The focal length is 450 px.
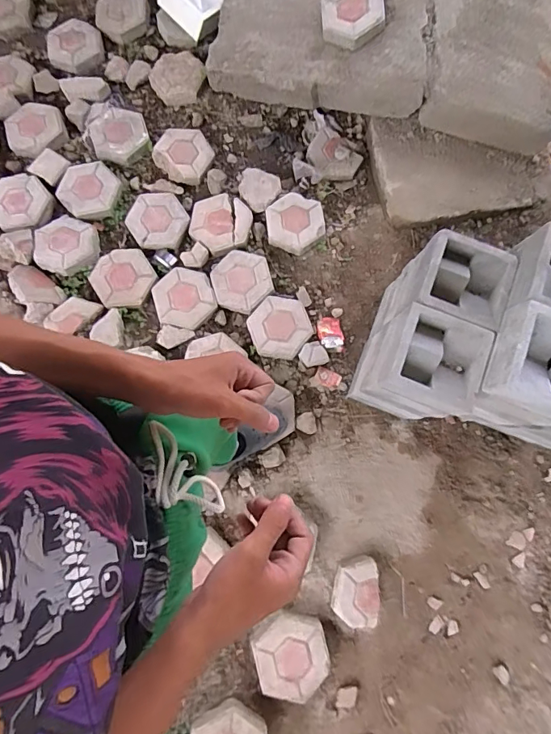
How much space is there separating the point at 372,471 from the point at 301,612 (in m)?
0.445

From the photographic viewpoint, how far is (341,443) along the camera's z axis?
1461 mm

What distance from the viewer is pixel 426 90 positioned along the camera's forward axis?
4.384 feet

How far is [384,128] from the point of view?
1.464 metres

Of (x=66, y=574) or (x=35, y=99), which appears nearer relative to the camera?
(x=66, y=574)

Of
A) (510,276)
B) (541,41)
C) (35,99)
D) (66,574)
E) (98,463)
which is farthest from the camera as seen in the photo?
(35,99)

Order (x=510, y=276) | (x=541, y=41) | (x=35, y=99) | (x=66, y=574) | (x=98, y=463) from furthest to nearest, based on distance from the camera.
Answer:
(x=35, y=99)
(x=541, y=41)
(x=510, y=276)
(x=98, y=463)
(x=66, y=574)

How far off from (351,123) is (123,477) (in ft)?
5.202

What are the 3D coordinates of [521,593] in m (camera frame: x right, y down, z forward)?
(0.716, 0.649, 1.391)

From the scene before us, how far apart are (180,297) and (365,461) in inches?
31.08

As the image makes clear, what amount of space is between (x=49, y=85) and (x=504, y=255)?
1624 mm

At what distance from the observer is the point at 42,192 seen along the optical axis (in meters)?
1.472

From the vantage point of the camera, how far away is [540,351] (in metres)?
0.951

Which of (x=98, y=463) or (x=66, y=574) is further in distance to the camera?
(x=98, y=463)

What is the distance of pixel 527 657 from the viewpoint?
1377 mm

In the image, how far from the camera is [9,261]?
1.407m

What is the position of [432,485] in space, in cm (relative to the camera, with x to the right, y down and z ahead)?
(48.8, 35.8, 144.5)

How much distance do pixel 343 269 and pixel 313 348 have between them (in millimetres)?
303

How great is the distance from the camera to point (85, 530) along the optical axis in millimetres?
312

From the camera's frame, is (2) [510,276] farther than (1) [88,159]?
No

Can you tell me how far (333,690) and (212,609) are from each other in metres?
1.232

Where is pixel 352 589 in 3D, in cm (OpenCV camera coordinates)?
(21.7, 61.5, 133.6)

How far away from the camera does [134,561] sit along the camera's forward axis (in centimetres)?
34.6
